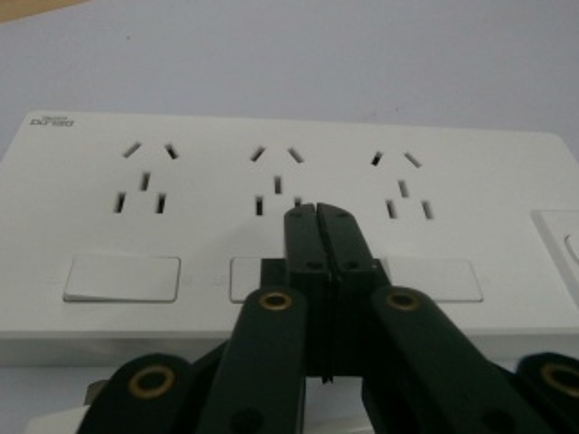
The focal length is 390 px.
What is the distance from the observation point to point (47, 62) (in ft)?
0.650

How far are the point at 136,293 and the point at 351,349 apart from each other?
59 mm

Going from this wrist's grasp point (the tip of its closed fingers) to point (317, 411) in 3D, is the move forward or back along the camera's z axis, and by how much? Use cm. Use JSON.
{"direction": "back", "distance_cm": 1.8}

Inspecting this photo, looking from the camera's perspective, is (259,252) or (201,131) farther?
(201,131)

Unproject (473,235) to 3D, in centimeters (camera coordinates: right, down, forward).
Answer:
(6.0, 0.6, 13.0)

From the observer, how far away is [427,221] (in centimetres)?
13.1

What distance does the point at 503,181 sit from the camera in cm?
14.7

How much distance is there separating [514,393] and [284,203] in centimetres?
8.7

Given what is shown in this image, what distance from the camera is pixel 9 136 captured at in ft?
0.541

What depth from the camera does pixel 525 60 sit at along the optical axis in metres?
0.248

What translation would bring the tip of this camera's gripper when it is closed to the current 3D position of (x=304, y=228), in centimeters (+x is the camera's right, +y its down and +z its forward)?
(-0.2, -0.4, -1.9)

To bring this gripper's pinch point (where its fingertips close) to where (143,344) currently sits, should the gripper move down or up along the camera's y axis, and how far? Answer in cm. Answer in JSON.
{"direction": "down", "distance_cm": 2.8}

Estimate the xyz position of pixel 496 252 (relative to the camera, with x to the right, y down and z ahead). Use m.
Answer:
(0.066, 0.011, 0.127)

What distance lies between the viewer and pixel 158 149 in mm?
137

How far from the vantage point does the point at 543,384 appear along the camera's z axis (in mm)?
57

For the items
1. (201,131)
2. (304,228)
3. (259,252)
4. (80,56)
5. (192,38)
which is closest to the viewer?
(304,228)

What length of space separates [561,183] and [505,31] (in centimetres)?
17.0

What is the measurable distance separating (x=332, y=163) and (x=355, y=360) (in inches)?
3.09

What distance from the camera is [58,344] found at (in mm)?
100

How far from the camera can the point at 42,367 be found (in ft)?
0.369

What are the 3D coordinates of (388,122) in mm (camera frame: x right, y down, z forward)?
(49, -48, 198)

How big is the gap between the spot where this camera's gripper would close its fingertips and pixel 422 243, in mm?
38

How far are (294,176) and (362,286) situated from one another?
0.212 ft

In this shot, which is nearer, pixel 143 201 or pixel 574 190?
pixel 143 201

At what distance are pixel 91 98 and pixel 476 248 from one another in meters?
0.179

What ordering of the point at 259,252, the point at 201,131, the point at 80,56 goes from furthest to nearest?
the point at 80,56 → the point at 201,131 → the point at 259,252
